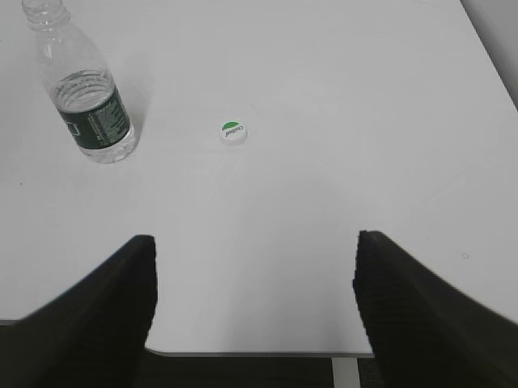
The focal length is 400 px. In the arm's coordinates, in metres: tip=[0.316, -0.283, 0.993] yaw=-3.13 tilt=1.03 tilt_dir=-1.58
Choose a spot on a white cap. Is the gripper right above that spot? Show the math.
White cap: pixel (232, 133)
Where the gripper would land: (240, 378)
Offset right in the image ~ -0.011 m
Offset up in the image ~ 0.238 m
Image right, in the arm's axes = (cos(yaw), sin(yaw)) = (cos(-3.13), sin(-3.13)) = (-1.000, -0.012)
Image up, in the arm's axes = (-sin(yaw), cos(yaw)) = (0.012, -1.000)
Move = offset right * image right + offset up * image up = -0.011 * (-1.000, -0.012) + 0.238 * (0.012, -1.000) = (0.014, -0.238) m
Goal = tip + move = (0.316, -0.283) + (0.014, -0.238) = (0.330, -0.521) m
Distance to move = sqrt(0.014**2 + (-0.238)**2) = 0.238 m
Lined up (within 0.02 m)? 0.238 >= 0.02, so no
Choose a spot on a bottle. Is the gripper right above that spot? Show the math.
Bottle: pixel (76, 76)
Where the gripper would land: (240, 378)
Offset right in the image ~ -0.142 m
Offset up in the image ~ 0.216 m
Image right, in the arm's axes = (cos(yaw), sin(yaw)) = (cos(-3.13), sin(-3.13)) = (-1.000, -0.012)
Image up, in the arm's axes = (-sin(yaw), cos(yaw)) = (0.012, -1.000)
Move = offset right * image right + offset up * image up = -0.142 * (-1.000, -0.012) + 0.216 * (0.012, -1.000) = (0.145, -0.214) m
Goal = tip + move = (0.316, -0.283) + (0.145, -0.214) = (0.461, -0.497) m
Distance to move = sqrt(0.145**2 + (-0.214)**2) = 0.258 m
Lined up (within 0.02 m)? 0.258 >= 0.02, so no
